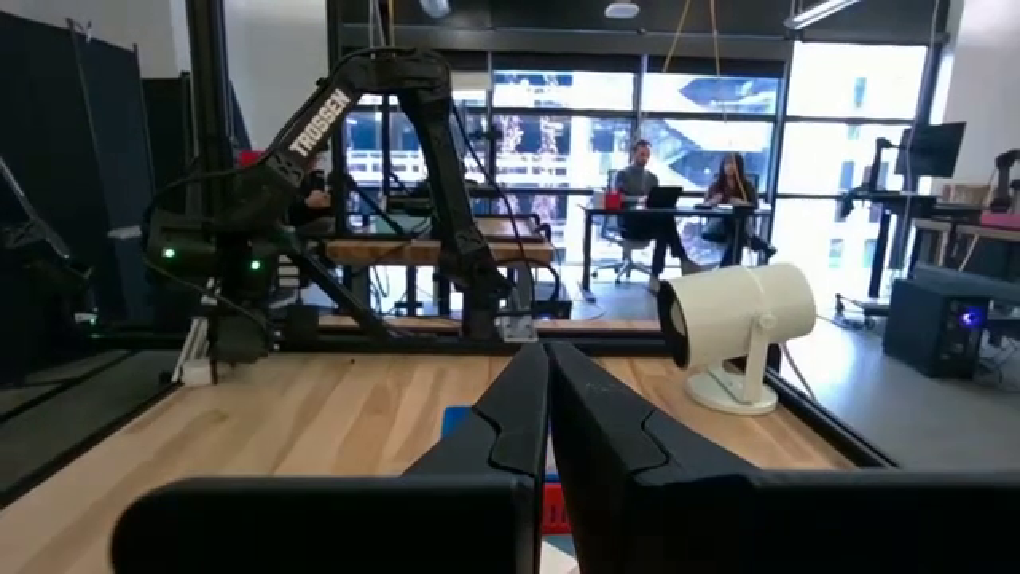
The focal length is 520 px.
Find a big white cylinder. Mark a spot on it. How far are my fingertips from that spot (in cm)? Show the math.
Where the fingertips would meet: pixel (557, 370), depth ≈ 10.9 cm
Big white cylinder: pixel (721, 300), depth ≈ 57.1 cm
Forward = object depth − fingertip depth = 57.1 − 10.9 = 46.2 cm
Right of the fingertips ≈ 22.6 cm
Down from the fingertips ≈ 0.2 cm
Distance = √(forward² + right² + down²) = √(46.2² + 22.6² + 0.2²) = 51.4 cm
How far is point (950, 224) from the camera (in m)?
2.937
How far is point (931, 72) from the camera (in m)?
4.036
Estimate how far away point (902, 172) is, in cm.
331.3
